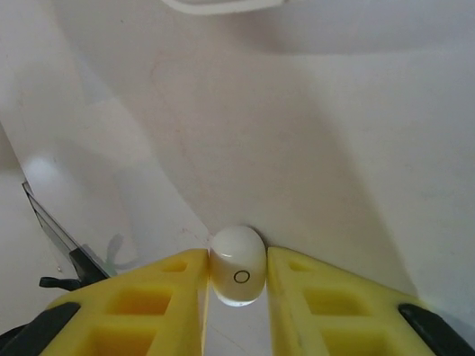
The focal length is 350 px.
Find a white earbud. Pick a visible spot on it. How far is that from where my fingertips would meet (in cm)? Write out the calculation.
Where the fingertips would meet: pixel (239, 266), depth ≈ 9.4 cm
White earbud: pixel (237, 248), depth ≈ 8.8 cm
Forward = object depth - fingertip depth = 8.8 - 9.4 = -0.6 cm
Right of the fingertips ≈ -0.1 cm
Down from the fingertips ≈ -0.7 cm
Distance = sqrt(forward^2 + right^2 + down^2) = sqrt((-0.6)^2 + (-0.1)^2 + (-0.7)^2) = 0.9 cm
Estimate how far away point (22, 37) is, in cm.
19.9
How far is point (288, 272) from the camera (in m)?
0.076
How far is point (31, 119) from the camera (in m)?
0.272
